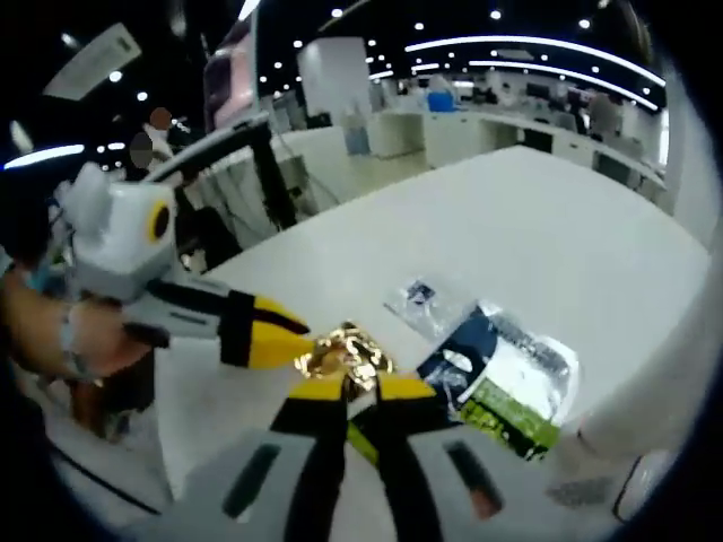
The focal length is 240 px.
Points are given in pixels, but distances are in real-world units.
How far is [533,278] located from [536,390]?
12.4 centimetres

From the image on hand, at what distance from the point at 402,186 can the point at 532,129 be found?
2258 mm

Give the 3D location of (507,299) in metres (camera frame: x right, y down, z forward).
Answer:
(0.133, 0.027, 0.186)

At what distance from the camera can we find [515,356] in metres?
0.141

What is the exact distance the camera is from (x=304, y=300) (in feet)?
0.753

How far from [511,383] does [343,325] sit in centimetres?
14.2

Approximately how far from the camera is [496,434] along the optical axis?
0.103 metres

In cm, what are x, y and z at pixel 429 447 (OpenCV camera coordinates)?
(1.9, 5.0, 5.1)

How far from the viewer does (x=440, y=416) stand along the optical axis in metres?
0.067

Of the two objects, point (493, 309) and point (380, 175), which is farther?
point (380, 175)

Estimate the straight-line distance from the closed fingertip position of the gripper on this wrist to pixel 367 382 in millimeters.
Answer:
37

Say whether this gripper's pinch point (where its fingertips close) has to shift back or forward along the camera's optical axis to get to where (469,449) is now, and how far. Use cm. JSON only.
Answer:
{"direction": "back", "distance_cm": 8.0}

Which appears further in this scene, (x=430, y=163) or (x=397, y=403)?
(x=430, y=163)

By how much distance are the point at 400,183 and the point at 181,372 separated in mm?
456

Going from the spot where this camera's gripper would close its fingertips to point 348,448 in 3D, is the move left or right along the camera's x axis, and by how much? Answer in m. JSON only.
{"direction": "left", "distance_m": 0.020}

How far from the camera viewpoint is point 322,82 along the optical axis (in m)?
2.956

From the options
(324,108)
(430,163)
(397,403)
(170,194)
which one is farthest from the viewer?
(324,108)

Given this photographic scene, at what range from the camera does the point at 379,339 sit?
183mm

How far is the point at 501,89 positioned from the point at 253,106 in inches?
196.22

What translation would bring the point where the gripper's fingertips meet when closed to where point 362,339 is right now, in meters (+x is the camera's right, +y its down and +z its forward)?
(-0.011, 0.000, 0.056)

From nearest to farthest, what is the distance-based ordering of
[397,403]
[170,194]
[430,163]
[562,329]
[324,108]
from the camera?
[397,403]
[170,194]
[562,329]
[430,163]
[324,108]

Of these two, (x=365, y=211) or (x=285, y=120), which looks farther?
(x=285, y=120)

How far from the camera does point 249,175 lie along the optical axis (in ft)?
4.567

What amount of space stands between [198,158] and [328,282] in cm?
30.9

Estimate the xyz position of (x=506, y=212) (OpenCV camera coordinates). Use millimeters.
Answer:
(216, -85, 299)

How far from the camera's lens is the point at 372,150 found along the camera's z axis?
125.39 inches

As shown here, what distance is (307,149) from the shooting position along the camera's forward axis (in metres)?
1.610
